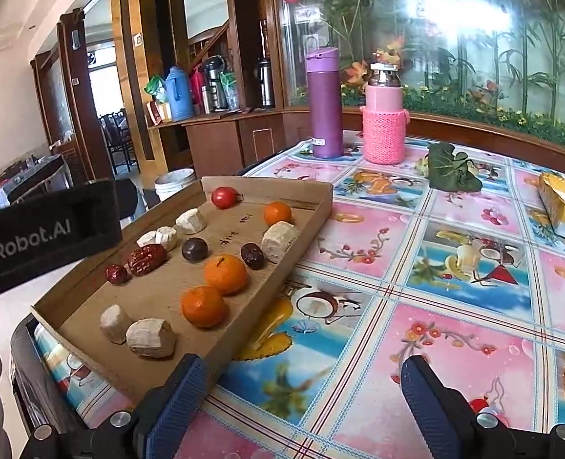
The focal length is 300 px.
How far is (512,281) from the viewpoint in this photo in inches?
8.78

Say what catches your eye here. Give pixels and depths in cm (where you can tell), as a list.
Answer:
- tray (278, 277): 23.5 cm
- oranges (214, 291): 22.0 cm
- strap (24, 238)

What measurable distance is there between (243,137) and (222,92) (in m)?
0.449

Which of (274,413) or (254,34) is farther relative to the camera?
(254,34)

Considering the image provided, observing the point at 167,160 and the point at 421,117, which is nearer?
the point at 421,117

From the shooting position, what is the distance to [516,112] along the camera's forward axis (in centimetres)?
96.9

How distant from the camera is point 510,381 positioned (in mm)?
139

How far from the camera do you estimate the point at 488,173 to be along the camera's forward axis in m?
0.467

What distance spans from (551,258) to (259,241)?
1.115ft

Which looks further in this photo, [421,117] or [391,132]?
[421,117]

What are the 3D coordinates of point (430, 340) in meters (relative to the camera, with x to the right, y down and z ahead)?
(0.107, 0.077, 0.185)

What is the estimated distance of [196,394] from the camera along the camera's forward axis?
9.0 cm

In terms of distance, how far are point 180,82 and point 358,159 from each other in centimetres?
155.4

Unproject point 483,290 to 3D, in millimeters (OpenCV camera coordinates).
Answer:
(180, 49, 220)

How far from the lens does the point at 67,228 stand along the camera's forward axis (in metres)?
0.065

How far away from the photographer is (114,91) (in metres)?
3.895

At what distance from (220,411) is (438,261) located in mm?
234

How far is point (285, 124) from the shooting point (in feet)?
5.120
